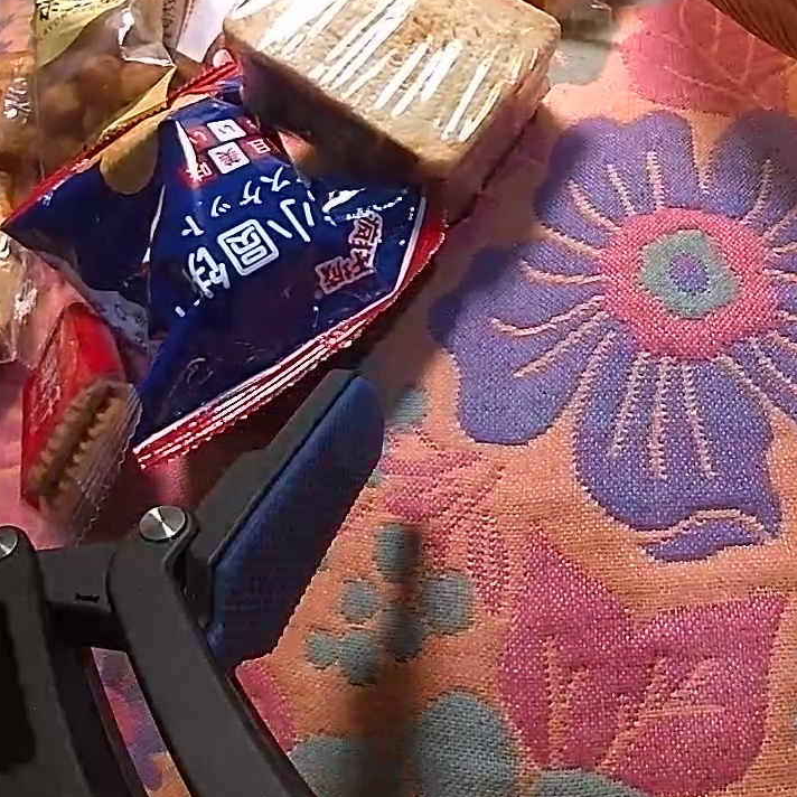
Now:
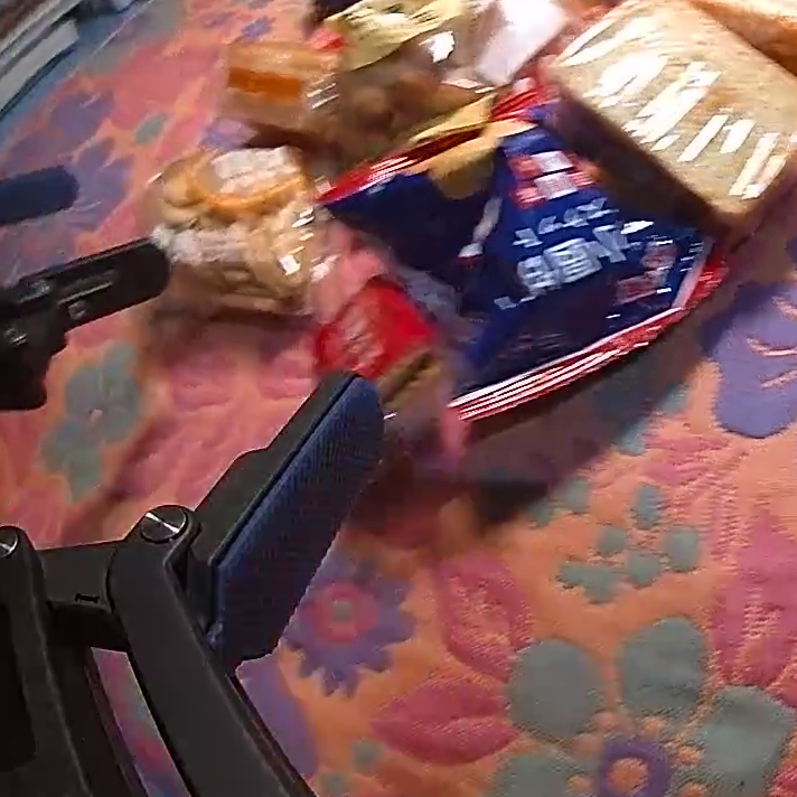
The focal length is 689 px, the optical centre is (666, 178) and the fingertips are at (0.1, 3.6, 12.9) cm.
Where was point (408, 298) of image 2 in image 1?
[104, 326]
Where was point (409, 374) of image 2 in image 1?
[87, 419]
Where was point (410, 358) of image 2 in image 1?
[84, 399]
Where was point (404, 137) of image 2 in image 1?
[94, 135]
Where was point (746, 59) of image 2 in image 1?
out of view
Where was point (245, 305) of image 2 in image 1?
out of view
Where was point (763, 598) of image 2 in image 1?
[562, 654]
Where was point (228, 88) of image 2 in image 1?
out of view
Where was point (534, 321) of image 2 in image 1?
[215, 331]
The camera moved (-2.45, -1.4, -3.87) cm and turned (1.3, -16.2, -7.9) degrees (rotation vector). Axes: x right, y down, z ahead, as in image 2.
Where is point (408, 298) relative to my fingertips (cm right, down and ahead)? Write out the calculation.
In image 1: (104, 326)
Lens distortion: too large to triangulate
Estimated depth ≈ 19.3 cm
Right of the camera ≈ -7.7 cm
Down from the camera ≈ 3.6 cm
Offset = (right, down, depth) - fingertips = (-7.7, 3.6, 19.3) - (0.1, 3.6, 12.9) = (-7.8, 0.0, 6.4) cm
Is that point where the fingertips would close? no
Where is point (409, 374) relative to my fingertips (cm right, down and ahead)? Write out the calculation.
In image 1: (87, 419)
Lens distortion: too large to triangulate
Estimated depth ≈ 16.0 cm
Right of the camera ≈ -6.5 cm
Down from the camera ≈ 4.9 cm
Offset = (right, down, depth) - fingertips = (-6.5, 4.9, 16.0) - (0.1, 3.6, 12.9) = (-6.6, 1.3, 3.1) cm
Is that point where the fingertips would close? no
